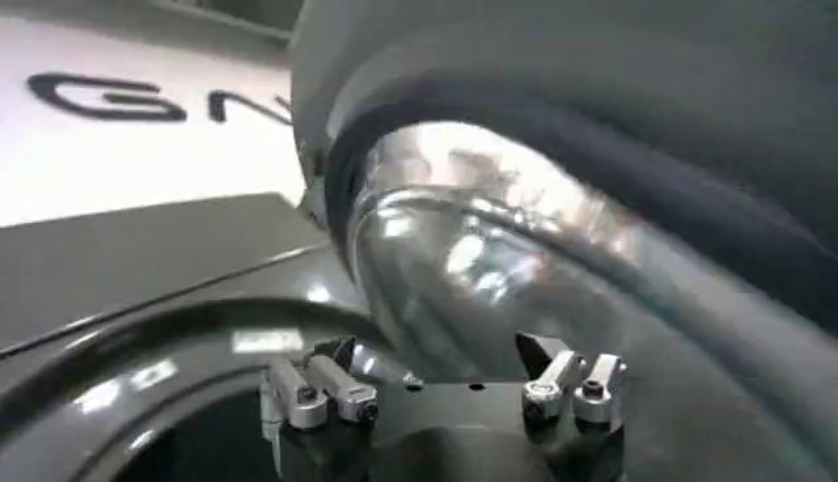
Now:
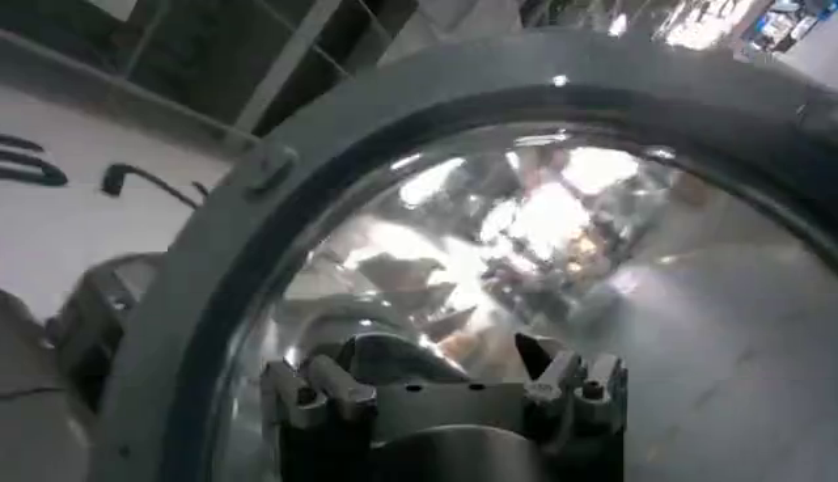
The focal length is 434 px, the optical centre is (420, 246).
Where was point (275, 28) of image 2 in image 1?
out of view
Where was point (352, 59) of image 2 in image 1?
out of view
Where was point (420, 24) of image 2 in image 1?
out of view
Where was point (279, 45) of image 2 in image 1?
out of view
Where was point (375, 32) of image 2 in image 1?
out of view
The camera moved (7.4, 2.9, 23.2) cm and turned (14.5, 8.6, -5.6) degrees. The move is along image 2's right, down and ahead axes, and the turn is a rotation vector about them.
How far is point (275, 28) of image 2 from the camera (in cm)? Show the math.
In image 1: out of view, so can't triangulate
Estimated depth ≈ 407.2 cm
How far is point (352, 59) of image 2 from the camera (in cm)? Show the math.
In image 1: out of view, so can't triangulate
Estimated depth ≈ 549.5 cm
